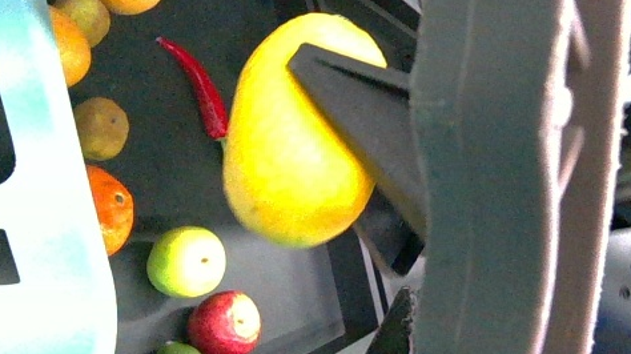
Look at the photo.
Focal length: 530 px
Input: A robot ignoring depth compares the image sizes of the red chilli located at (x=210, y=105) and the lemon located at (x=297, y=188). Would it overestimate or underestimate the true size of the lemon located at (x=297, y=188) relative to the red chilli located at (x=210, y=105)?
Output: Overestimate
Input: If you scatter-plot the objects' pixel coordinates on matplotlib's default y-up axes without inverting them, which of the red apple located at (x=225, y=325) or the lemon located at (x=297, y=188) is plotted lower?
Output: The lemon
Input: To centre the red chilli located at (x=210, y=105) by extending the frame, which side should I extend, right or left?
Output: Left
